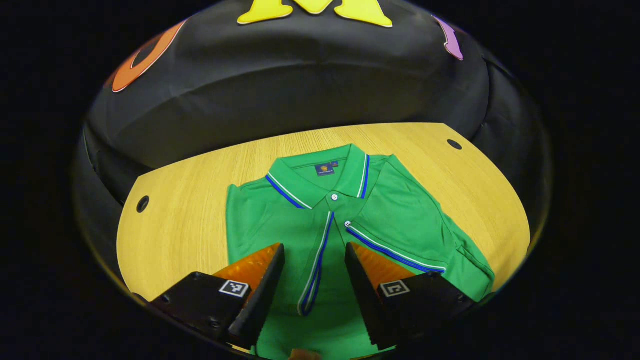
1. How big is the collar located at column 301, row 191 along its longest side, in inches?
approximately 6.1 inches
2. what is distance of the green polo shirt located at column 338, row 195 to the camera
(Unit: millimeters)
approximately 221 millimeters
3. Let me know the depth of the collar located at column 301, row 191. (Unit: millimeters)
approximately 227 millimeters
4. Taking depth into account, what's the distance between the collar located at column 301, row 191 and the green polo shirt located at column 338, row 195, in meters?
approximately 0.054 meters
